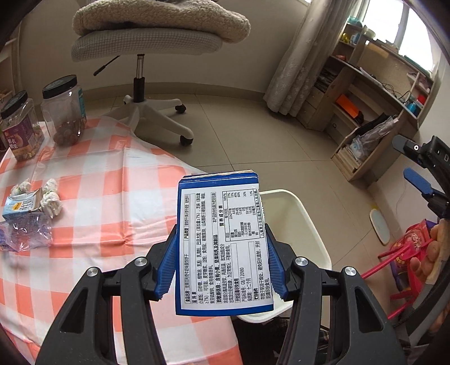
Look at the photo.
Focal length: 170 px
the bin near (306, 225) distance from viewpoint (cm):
33.3
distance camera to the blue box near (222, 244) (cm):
9.5
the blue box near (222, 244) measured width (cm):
5.2
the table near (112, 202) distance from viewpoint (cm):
25.0
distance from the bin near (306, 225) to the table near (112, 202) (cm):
37.9
